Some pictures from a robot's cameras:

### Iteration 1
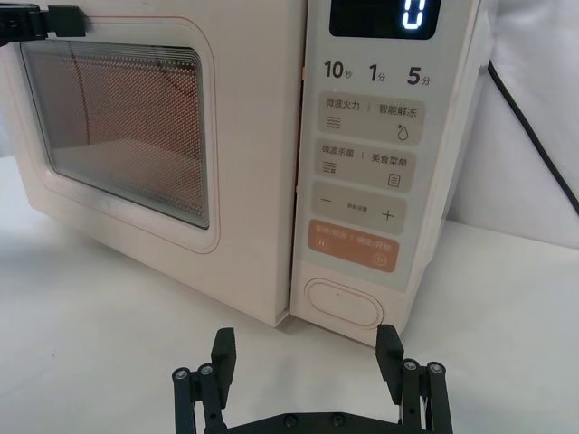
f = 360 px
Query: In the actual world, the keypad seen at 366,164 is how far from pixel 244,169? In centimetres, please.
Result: Close to 7.9 cm.
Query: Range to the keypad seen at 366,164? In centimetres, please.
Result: I'd estimate 20.2 cm.
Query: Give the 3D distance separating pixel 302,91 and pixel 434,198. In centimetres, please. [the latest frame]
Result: About 9.7 cm.

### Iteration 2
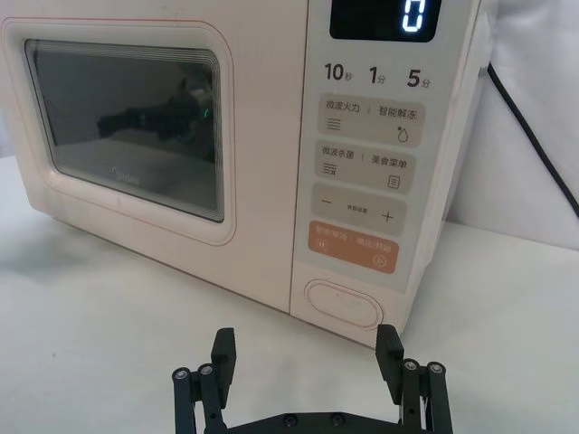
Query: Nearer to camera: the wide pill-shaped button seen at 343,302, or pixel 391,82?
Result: Pixel 391,82 is nearer the lens.
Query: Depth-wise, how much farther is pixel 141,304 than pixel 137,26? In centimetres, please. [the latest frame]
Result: Around 5.7 cm deeper.
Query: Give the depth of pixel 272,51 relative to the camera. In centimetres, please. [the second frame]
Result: It's 20.6 cm away.
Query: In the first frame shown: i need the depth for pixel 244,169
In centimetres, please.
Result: 23.3 cm or so.
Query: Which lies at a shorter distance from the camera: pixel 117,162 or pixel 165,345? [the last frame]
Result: Pixel 165,345, I think.
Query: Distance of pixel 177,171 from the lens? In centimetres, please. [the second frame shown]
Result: Pixel 177,171 sits about 28.9 cm away.
